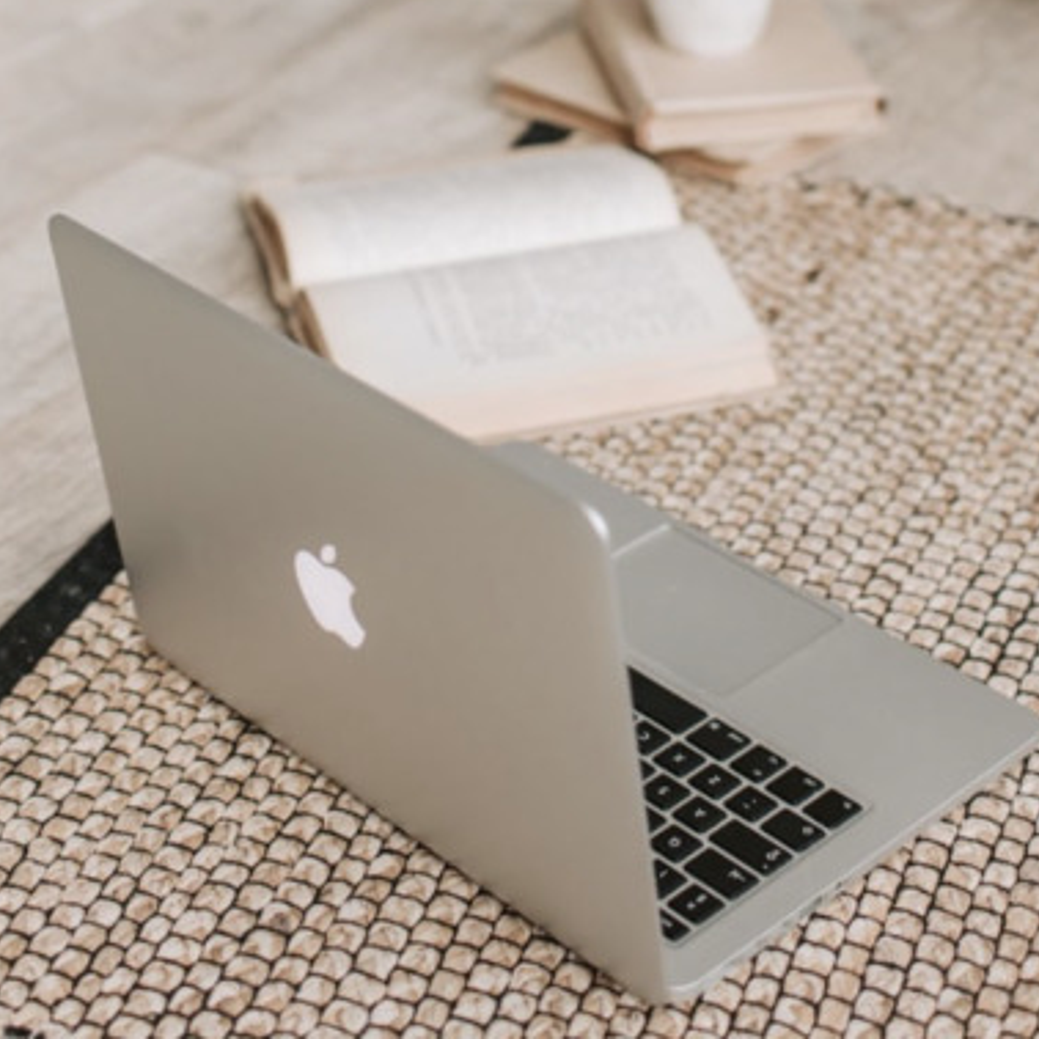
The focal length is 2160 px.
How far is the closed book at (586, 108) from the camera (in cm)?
156.9
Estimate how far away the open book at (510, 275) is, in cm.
128.7
